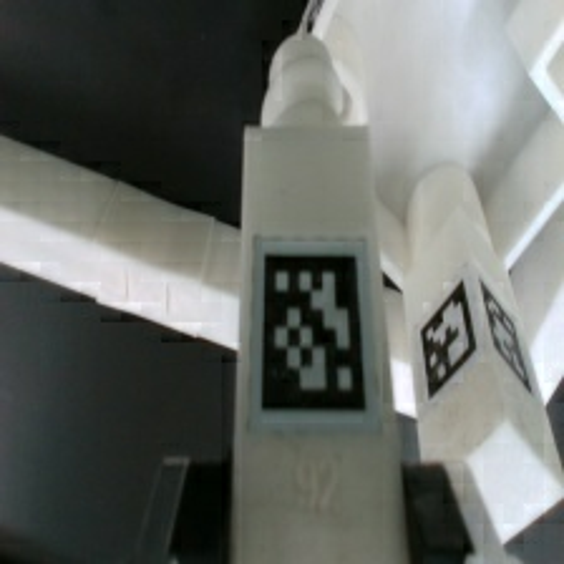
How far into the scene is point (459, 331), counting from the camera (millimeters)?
139 millimeters
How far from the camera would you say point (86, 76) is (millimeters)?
187 millimeters
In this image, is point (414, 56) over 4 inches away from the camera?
yes
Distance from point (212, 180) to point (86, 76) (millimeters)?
63 millimeters
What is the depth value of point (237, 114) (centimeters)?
18.6 centimeters
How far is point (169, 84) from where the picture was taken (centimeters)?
18.4 centimeters
